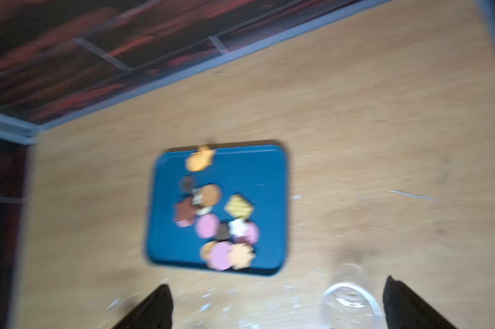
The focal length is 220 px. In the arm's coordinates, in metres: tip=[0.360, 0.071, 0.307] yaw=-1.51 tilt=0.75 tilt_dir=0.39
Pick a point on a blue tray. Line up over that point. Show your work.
Blue tray: pixel (248, 170)
Going straight down, the gripper lands at: (329, 244)
Gap right in the image ≈ -0.147 m
Gap up in the image ≈ 0.125 m
Image right, in the arm's axes = (cos(yaw), sin(yaw)) = (cos(-1.51), sin(-1.51)) = (0.061, -0.998)
Image up, in the arm's axes = (-sin(yaw), cos(yaw)) = (0.998, 0.061)
Move = gap right · image right + gap up · image up = -0.147 · (0.061, -0.998) + 0.125 · (0.998, 0.061) = (0.116, 0.154) m
New position = tip + move = (0.360, 0.071) + (0.116, 0.154) = (0.476, 0.225) m
Length of the move = √(0.116² + 0.154²) = 0.193 m
Lined up before the move (within 0.02 m)? 0.193 ≥ 0.02, so no
